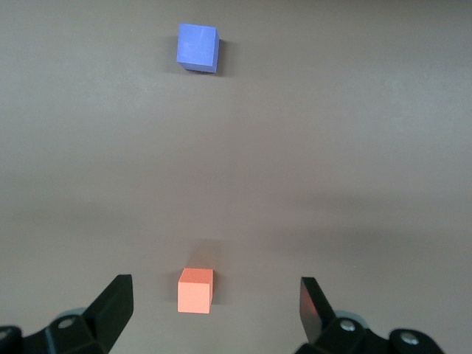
Question: how much do we translate the arm in the plane perpendicular to the gripper's axis to target the orange block at [195, 290]
Answer: Left: 6.6 centimetres, down: 19.0 centimetres.

Question: Seen from my wrist camera, is the purple block at [198, 48] above or below my line, and how far?
Answer: Up: 23.1 centimetres.

Question: Sideways move to line up with the purple block at [198, 48], please.
Answer: Left: 4.8 centimetres.

